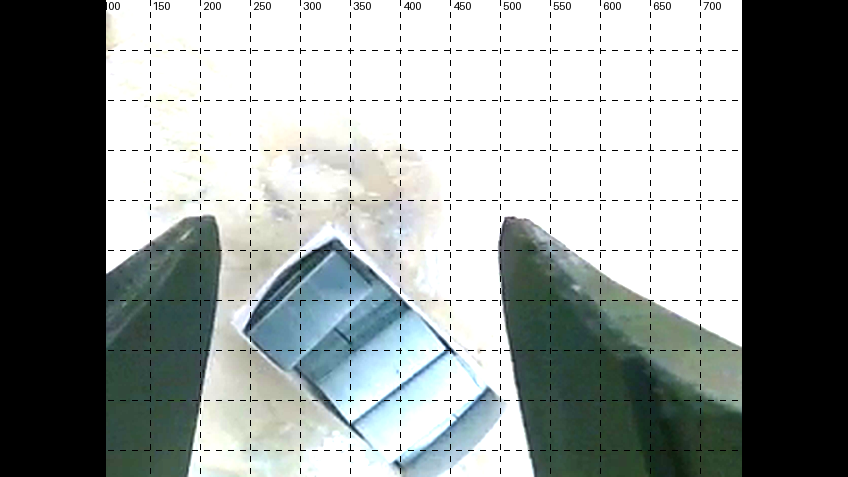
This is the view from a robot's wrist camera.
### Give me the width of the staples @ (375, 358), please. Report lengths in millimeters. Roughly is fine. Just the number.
29

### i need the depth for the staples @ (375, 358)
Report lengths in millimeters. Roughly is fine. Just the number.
170

